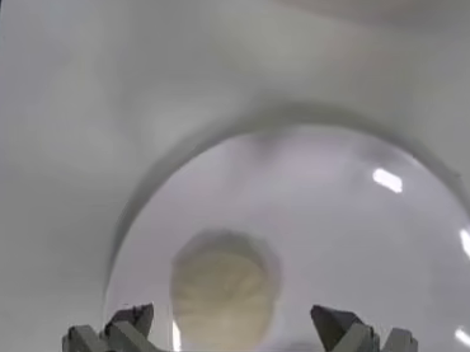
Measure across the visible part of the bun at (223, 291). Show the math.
Actual size: about 8.8 cm
Opposite edges: (170, 291), (277, 291)
Apparent size = 277 - 170 = 107 px
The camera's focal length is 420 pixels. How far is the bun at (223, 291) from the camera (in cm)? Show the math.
Depth = focal length * actual size / apparent size = 420 * 8.8 / 107 = 34.5 cm
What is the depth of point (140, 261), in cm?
32.5
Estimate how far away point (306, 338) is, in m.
0.346
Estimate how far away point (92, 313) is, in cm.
34.1
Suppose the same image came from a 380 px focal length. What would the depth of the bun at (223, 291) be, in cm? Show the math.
Depth = focal length * actual size / apparent size = 380 * 8.8 / 107 = 31.3 cm
